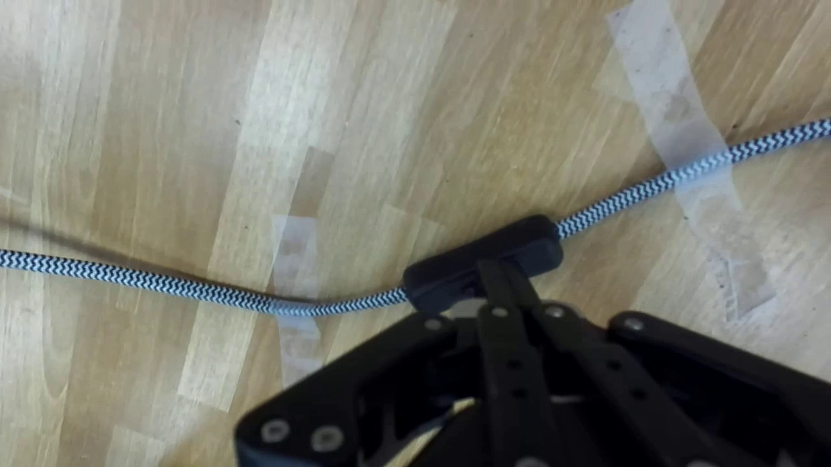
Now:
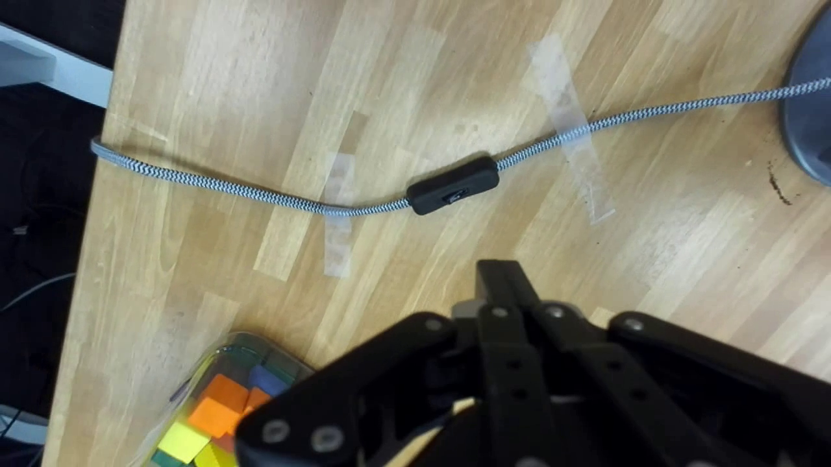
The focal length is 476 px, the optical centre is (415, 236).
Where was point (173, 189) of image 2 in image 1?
[50, 279]
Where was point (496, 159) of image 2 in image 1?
[556, 219]
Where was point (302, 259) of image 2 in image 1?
[248, 380]
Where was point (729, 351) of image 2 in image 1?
on the gripper
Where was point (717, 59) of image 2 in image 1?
out of view
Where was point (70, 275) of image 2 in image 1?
hidden
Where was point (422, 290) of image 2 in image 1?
hidden
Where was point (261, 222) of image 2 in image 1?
[183, 325]
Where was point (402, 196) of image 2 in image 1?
[397, 283]
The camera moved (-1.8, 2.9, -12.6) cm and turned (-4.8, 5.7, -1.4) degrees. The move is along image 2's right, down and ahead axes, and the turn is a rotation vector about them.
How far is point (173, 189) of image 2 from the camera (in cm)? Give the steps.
Match in image 1: (50, 279)
Lens distortion: small
Corrected for the turn = (50, 279) rotated by (4.8, -5.7, 1.4) degrees = (-31, 231)
Parallax in x = -31 - 173 = -204 px
Pixels from centre = -31 - 415 = -446 px
Depth = (focal length * move right - pixels from centre * move ahead) / parallax = (476 * (-1.8) - (-446) * (-12.6)) / (-204) = (-856.8 - 5619.6) / (-204) = -6476.4 / (-204) = 31.7 cm
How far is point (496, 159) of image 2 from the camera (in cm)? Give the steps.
Match in image 1: (556, 219)
Lens distortion: small
Corrected for the turn = (556, 219) rotated by (4.8, -5.7, 1.4) degrees = (507, 183)
Parallax in y = 183 - 159 = 24 px
Pixels from centre = 183 - 236 = -53 px
Depth = (focal length * move down - pixels from centre * move ahead) / parallax = (476 * 2.9 - (-53) * (-12.6)) / 24 = (1380.4 - 667.8) / 24 = 712.6 / 24 = 29.7 cm
